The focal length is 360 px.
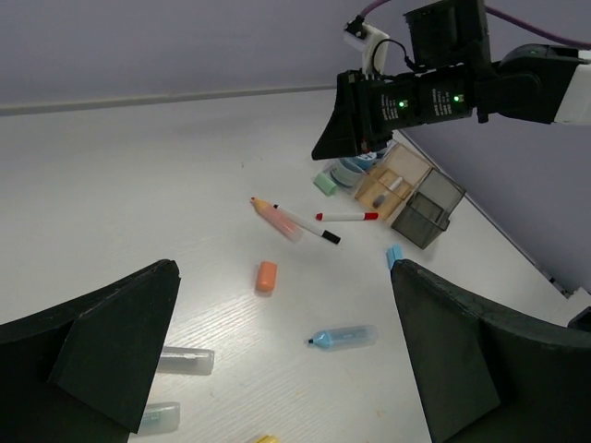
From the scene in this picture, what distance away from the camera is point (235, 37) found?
27.23 inches

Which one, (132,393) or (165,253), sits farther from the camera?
(165,253)

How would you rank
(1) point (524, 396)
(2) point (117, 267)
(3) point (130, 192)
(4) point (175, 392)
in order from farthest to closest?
1. (3) point (130, 192)
2. (2) point (117, 267)
3. (4) point (175, 392)
4. (1) point (524, 396)

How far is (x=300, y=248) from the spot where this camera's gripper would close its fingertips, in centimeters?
40.6

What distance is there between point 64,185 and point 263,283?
0.998 ft

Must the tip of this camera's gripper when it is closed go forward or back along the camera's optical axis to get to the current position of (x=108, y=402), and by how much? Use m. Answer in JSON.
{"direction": "back", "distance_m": 0.052}

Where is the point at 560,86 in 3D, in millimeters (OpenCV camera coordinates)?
(237, -127, 322)

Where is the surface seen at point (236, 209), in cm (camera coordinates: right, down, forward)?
(-9.5, -2.6, 56.2)

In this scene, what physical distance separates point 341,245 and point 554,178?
47.2cm

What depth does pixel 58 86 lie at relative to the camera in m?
0.581

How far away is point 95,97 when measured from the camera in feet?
2.062

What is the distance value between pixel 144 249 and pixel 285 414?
0.878ft

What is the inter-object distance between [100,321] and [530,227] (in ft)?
2.851

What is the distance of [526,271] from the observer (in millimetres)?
706

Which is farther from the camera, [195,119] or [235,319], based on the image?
[195,119]

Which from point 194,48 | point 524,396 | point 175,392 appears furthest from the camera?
point 194,48

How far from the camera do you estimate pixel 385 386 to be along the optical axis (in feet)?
1.510

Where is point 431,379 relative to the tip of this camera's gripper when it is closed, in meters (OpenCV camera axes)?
(0.046, 0.030, -0.041)

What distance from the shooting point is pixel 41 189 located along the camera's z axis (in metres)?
0.473

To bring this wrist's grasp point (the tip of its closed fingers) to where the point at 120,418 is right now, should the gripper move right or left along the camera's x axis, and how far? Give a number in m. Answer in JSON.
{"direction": "left", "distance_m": 0.046}

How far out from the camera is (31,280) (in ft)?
1.311

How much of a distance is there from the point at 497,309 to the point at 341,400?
38.8 cm

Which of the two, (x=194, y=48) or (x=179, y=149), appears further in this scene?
(x=194, y=48)

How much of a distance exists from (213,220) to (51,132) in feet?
0.913

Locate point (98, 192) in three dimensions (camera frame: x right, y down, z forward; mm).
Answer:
(-278, -48, 499)

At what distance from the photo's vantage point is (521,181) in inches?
29.83

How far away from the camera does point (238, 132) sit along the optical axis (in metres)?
0.682
